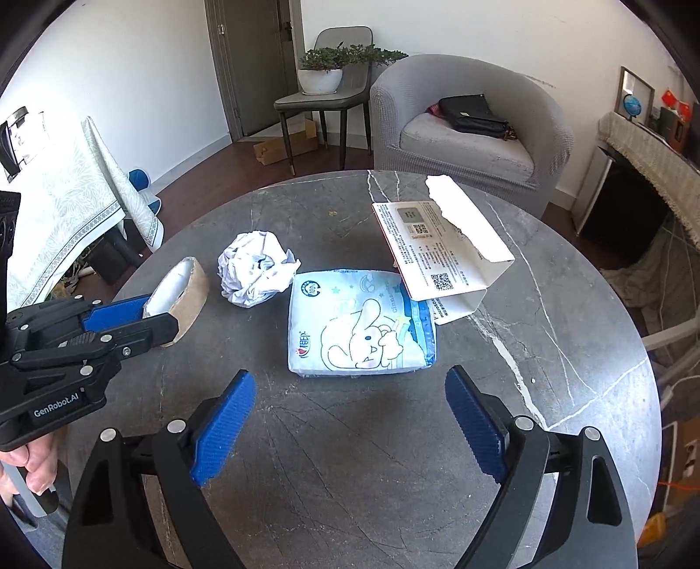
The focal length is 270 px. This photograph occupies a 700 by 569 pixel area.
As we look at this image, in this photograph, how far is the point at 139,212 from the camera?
1.581 feet

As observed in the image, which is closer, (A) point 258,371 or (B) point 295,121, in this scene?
(A) point 258,371

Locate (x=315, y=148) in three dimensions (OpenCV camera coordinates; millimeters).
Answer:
(-218, -952, 1553)

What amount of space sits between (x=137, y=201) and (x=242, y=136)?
1924 mm

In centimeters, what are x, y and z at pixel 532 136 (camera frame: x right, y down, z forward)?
(66.3, -57.3, 67.7)

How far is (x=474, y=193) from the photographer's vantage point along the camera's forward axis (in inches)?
9.65

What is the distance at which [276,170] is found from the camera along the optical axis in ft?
4.647

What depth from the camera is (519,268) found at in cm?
17.9

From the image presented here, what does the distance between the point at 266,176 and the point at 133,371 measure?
147.1 cm

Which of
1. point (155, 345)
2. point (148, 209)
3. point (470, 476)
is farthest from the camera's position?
point (148, 209)

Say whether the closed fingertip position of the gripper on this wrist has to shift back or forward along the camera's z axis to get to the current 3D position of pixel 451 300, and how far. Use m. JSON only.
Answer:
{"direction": "forward", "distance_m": 0.032}

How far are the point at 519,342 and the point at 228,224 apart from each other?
256 millimetres

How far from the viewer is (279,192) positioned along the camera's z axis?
0.840 ft

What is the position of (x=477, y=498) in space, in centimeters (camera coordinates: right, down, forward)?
(6.2, 9.9, 9.1)

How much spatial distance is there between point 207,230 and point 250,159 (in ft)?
5.612

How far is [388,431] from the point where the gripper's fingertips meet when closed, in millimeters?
37

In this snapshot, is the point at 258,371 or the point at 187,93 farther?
the point at 187,93

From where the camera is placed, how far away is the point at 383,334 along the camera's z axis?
13.0 cm

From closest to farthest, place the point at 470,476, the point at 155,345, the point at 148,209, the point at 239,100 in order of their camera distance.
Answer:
the point at 470,476 < the point at 155,345 < the point at 148,209 < the point at 239,100

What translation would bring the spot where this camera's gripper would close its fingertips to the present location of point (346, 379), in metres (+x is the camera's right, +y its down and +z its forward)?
(-0.003, 0.008, 0.008)

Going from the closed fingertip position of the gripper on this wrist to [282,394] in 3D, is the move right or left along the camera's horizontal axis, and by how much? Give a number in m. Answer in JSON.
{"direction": "left", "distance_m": 0.036}

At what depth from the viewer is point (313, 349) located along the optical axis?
0.125m

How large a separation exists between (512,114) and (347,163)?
93.0 centimetres

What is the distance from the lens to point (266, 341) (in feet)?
0.502

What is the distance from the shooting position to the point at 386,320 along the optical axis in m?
0.135

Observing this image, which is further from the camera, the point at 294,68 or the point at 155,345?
the point at 294,68

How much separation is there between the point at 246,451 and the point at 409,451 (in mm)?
81
